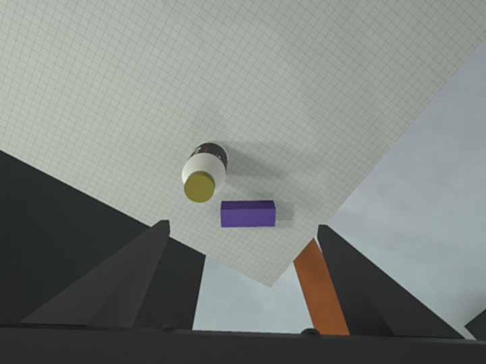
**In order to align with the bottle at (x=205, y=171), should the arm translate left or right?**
It's left for the bottle at (x=205, y=171).

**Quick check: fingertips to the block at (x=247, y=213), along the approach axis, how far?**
Around 20.1cm forward.

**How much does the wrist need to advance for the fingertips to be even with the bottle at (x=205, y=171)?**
Approximately 12.4cm.

